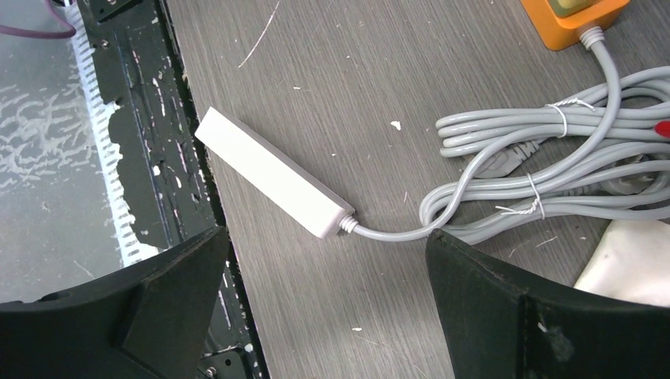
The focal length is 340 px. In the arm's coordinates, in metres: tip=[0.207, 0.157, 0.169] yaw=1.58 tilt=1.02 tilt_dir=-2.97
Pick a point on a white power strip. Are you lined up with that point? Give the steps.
White power strip: at (272, 181)
Going straight down, the gripper lands at: (367, 235)
Error right in the image ≈ -0.076 m
Error up in the image ≈ 0.044 m
Image right, in the arm's axes = (cos(yaw), sin(yaw)) = (cos(1.58), sin(1.58)) = (-0.009, 1.000)
Image up, in the arm's axes = (-sin(yaw), cos(yaw)) = (-1.000, -0.009)
Move = error right * image right + error up * image up = -0.076 * (-0.009, 1.000) + 0.044 * (-1.000, -0.009) = (-0.043, -0.076) m
Target = tip + move = (0.207, 0.157) + (-0.043, -0.076) = (0.164, 0.081) m
Length of the move = sqrt((-0.043)^2 + (-0.076)^2) = 0.087 m
Lined up (within 0.02 m)? 0.087 >= 0.02, so no
